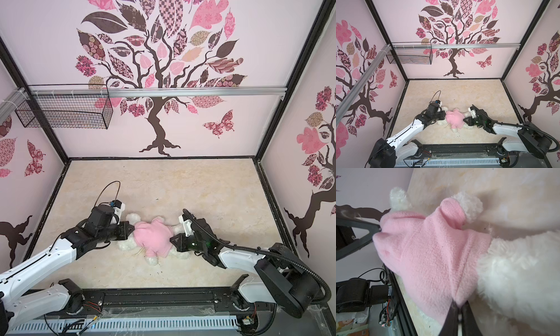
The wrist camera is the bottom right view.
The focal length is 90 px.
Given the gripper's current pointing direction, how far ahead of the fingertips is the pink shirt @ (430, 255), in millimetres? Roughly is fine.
About 22 mm.
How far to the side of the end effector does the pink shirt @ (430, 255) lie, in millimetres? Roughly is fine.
28 mm to the left, approximately.
